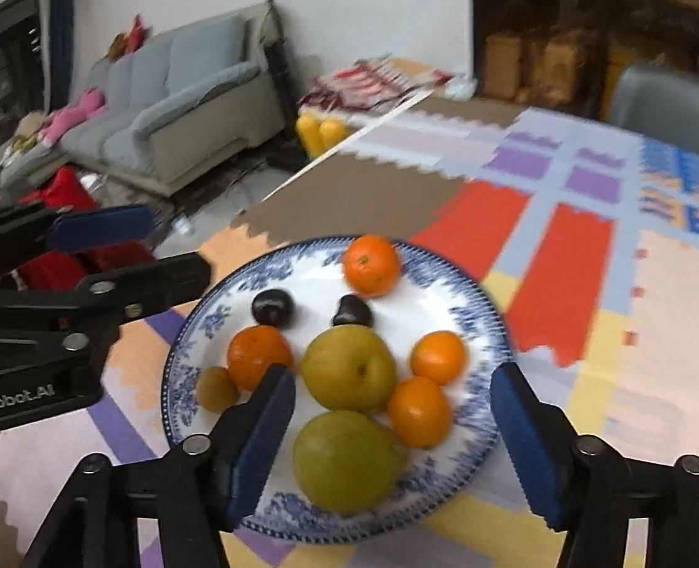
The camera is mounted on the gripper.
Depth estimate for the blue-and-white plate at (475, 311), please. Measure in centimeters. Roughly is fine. Approximately 23cm
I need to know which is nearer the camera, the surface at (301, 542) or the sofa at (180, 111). The surface at (301, 542)
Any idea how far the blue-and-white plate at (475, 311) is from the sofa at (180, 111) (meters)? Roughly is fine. Approximately 1.70m
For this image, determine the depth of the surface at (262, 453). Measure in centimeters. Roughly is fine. Approximately 9cm
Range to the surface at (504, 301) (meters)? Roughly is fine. Approximately 0.25m
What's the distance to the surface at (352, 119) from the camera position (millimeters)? Approximately 1151mm
